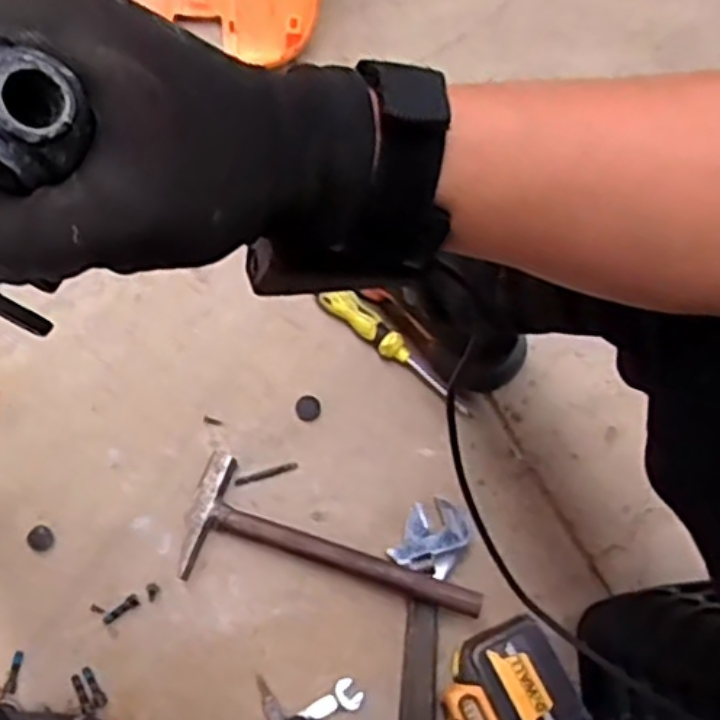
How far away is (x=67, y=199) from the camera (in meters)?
0.196

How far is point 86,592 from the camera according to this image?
0.728 meters

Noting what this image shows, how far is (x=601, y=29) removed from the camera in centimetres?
99.4

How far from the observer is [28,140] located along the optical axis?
186mm

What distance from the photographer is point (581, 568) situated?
76.6cm

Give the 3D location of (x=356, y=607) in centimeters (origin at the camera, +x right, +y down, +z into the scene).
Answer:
(-0.4, 22.8, 73.4)

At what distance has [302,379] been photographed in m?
0.807

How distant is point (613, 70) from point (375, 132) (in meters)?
0.851

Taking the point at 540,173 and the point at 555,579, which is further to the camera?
the point at 555,579

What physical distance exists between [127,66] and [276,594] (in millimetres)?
609

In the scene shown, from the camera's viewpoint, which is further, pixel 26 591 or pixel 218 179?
pixel 26 591

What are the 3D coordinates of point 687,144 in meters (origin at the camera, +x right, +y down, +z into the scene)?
(0.102, -0.067, 0.264)

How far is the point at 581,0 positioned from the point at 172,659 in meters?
0.878

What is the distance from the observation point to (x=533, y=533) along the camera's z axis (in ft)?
2.547

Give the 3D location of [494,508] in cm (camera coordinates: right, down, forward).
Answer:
(12.8, 14.4, 78.2)

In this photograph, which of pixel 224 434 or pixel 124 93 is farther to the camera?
pixel 224 434

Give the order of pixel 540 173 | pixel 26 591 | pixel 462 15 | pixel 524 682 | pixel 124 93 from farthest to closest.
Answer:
pixel 462 15, pixel 26 591, pixel 524 682, pixel 540 173, pixel 124 93

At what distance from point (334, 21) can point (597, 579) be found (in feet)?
2.199

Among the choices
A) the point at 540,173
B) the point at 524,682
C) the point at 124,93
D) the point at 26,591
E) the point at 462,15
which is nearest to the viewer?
the point at 124,93

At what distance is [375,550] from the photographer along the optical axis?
0.755 meters

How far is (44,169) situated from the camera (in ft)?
0.632

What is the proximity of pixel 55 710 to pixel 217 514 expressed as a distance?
22.2 cm

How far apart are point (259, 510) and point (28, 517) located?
221mm
